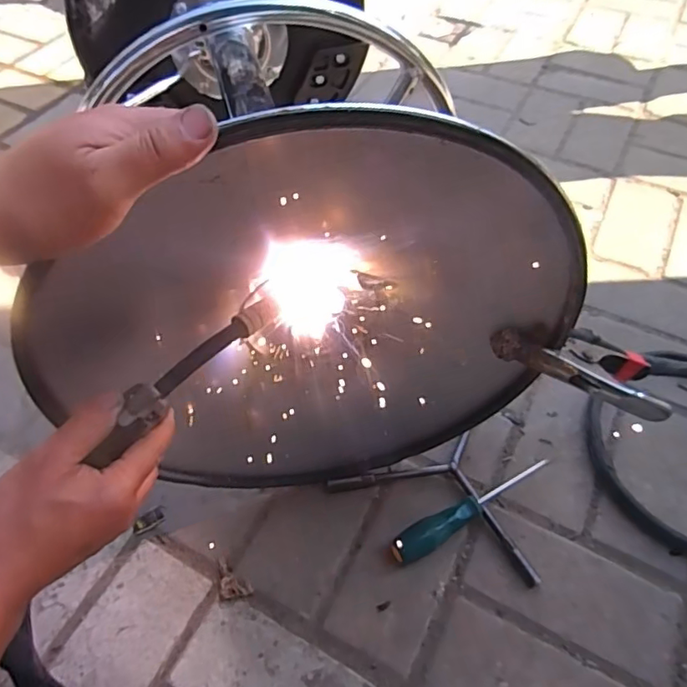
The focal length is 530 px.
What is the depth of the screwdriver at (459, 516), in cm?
54.7
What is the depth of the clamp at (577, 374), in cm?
47.0
